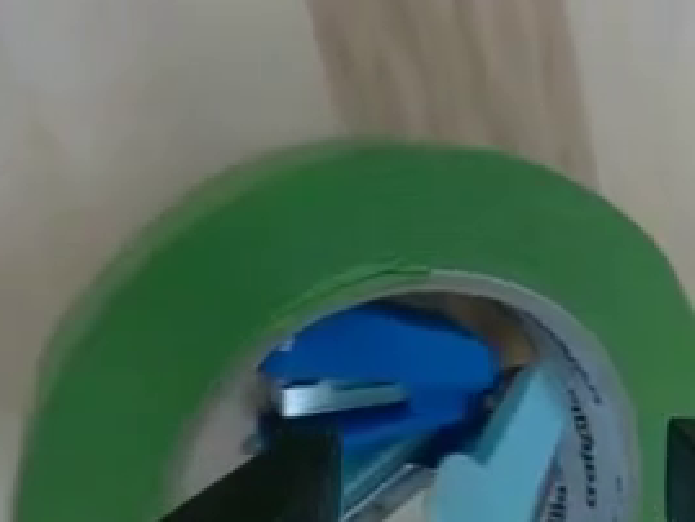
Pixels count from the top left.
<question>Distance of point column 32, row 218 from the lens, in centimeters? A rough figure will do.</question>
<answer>13 centimeters</answer>
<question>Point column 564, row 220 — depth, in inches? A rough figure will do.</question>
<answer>5 inches</answer>
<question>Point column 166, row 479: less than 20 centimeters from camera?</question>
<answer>yes</answer>
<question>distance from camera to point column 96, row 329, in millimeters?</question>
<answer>114 millimeters</answer>
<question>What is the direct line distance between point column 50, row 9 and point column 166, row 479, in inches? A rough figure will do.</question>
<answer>3 inches</answer>
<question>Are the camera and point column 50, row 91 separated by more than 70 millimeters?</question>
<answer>yes</answer>
